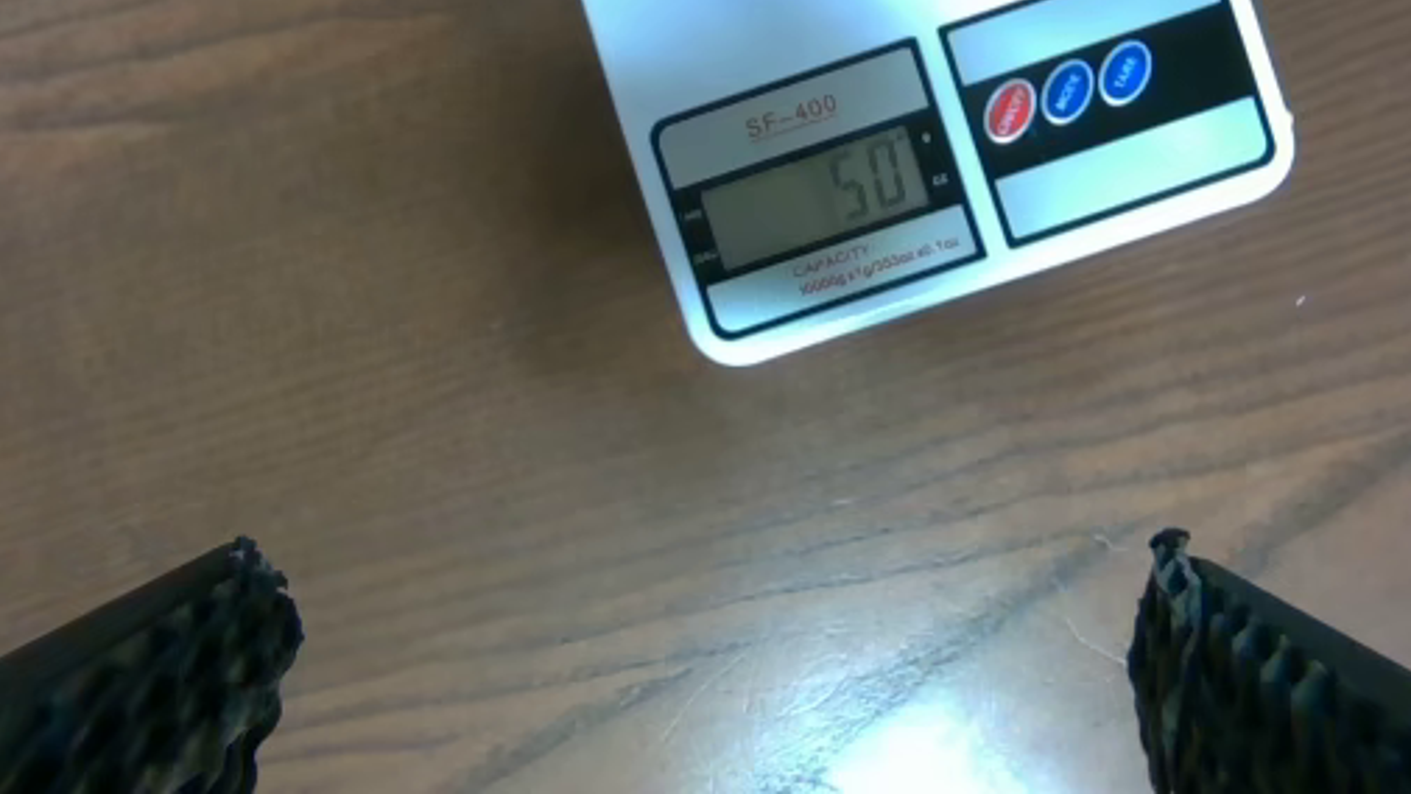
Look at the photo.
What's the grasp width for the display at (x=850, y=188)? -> ~1.9 centimeters
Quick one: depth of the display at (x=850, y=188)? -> ~21.7 centimeters
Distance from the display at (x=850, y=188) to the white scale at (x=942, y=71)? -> ~3.6 centimeters
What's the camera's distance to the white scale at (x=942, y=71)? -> ~21.6 centimeters
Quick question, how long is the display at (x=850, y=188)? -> ~5.1 centimeters
